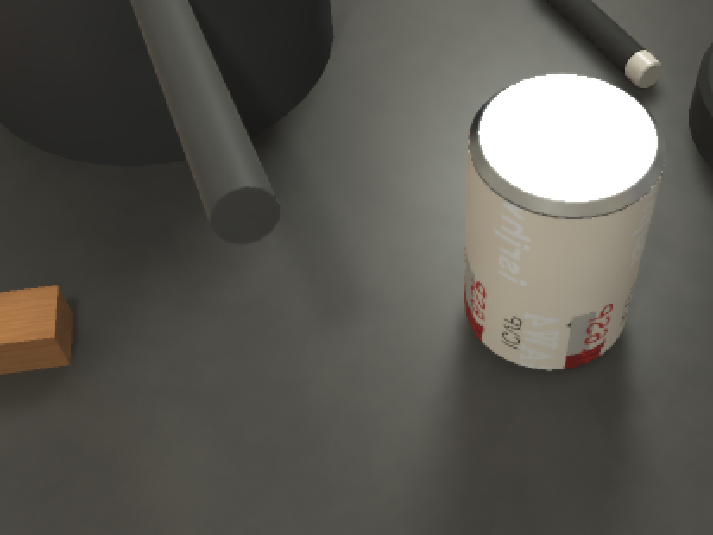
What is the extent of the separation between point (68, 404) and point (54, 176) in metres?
0.14

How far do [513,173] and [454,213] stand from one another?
5.34 inches

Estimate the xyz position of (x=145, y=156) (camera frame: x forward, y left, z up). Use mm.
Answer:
(524, 104, 55)

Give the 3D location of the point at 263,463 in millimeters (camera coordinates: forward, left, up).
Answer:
(420, 38, -80)

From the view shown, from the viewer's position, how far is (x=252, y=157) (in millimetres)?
334

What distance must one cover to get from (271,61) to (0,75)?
12.5cm

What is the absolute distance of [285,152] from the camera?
1.733 ft

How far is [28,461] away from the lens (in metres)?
0.43

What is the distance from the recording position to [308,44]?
533 millimetres

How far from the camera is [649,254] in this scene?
47.2cm

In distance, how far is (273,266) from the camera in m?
0.48

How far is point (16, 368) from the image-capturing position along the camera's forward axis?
0.46m

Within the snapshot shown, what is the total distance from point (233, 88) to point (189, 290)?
0.339ft

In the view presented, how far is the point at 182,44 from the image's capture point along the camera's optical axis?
0.39 metres

